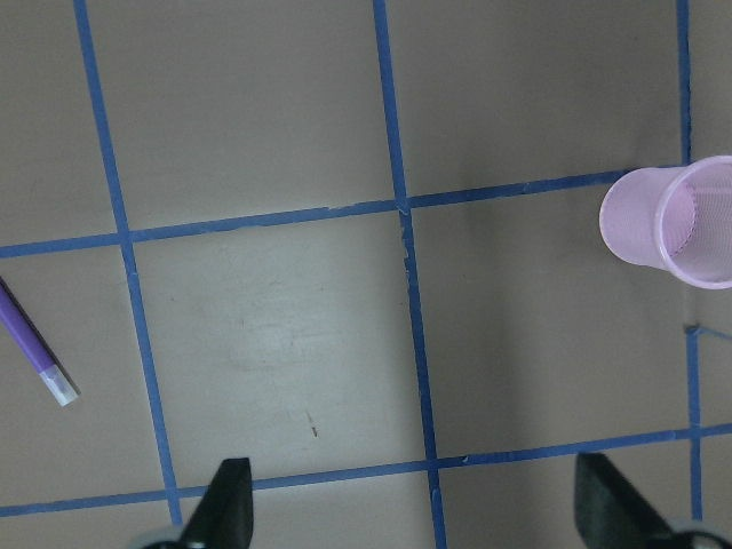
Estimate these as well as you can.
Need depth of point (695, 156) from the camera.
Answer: 45.3 cm
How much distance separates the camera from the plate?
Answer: can't see any plate
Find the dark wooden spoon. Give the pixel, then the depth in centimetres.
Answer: not in view
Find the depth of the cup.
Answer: 45.3 cm
